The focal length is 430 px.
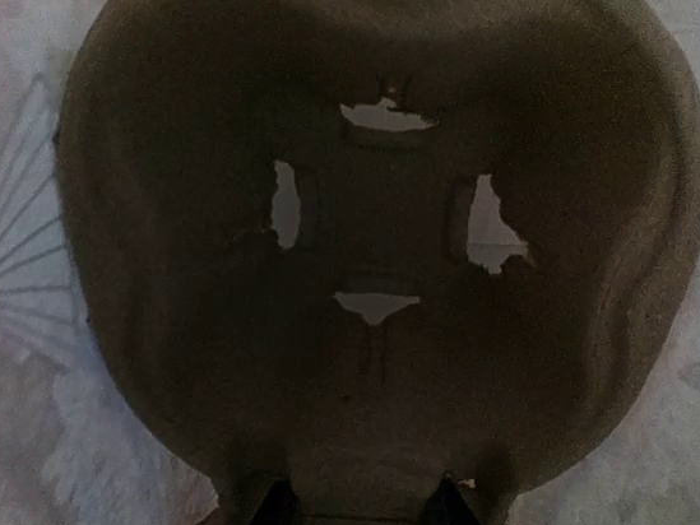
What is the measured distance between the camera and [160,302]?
0.080 metres

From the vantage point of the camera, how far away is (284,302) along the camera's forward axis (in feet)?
0.329

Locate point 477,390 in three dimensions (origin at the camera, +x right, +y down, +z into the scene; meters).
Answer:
(0.028, 0.028, 0.090)

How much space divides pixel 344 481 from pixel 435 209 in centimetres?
6.2

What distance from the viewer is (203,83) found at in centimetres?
7.0

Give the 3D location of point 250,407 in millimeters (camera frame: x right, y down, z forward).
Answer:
(-21, 31, 87)

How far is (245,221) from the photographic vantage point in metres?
0.093

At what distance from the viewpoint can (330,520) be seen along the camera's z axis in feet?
0.256

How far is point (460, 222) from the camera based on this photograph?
0.317 ft

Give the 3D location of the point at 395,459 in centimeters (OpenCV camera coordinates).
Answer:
(0.9, 3.9, 8.0)

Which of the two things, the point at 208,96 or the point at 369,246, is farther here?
the point at 369,246

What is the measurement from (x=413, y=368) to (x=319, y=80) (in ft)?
0.211

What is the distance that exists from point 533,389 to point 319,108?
7.5cm

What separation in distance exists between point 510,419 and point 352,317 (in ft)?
0.144

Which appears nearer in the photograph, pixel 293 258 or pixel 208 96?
pixel 208 96

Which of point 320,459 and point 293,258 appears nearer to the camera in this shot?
point 320,459

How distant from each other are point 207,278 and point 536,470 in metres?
0.081

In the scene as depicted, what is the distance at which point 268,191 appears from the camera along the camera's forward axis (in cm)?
9.5

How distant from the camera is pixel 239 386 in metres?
0.088

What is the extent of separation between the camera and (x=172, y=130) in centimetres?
7.3

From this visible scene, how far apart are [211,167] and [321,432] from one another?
0.058 m
